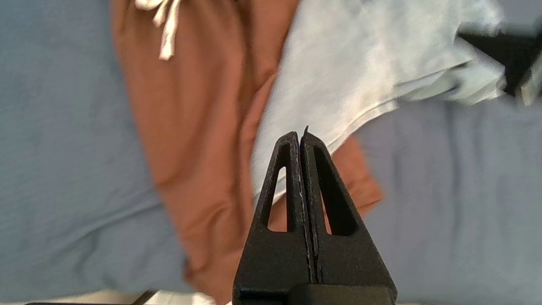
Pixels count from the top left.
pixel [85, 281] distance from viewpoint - 32.1 centimeters
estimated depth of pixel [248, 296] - 6.8 centimeters
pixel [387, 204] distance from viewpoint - 40.1 centimeters
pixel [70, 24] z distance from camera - 31.6 centimeters
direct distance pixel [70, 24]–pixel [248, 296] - 36.7 centimeters
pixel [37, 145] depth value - 29.2 centimeters
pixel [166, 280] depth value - 33.8 centimeters
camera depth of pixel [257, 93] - 36.9 centimeters
